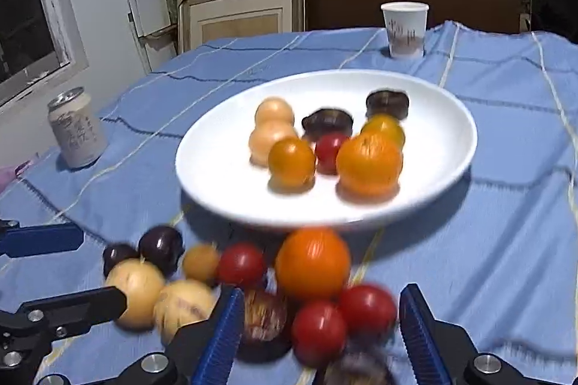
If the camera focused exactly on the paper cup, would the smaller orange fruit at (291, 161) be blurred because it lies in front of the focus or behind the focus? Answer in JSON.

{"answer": "in front of the focus"}

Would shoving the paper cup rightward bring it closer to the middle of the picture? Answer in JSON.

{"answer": "no"}

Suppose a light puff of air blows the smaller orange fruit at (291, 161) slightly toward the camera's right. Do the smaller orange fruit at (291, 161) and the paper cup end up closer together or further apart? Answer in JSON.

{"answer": "closer together"}

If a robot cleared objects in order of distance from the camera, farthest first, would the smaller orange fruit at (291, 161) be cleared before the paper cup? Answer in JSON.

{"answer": "no"}

